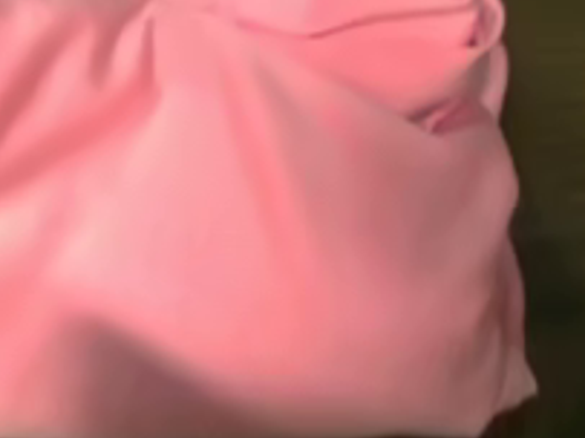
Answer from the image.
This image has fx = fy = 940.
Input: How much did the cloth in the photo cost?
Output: The photo doesn't show a price, so I can't tell what the cloth cost.
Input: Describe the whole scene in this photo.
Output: A piece of pink fabric fills most of the view, with soft folds and a tucked or rolled part near the upper right. A dark, plain background shows along the right side, and a shadow falls across the lower left of the cloth. The image is rather blurry.
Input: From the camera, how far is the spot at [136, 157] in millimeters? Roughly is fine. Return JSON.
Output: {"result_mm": 140}
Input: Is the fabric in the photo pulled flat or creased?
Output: Creased, with soft folds
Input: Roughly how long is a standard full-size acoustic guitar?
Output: About 1 metre
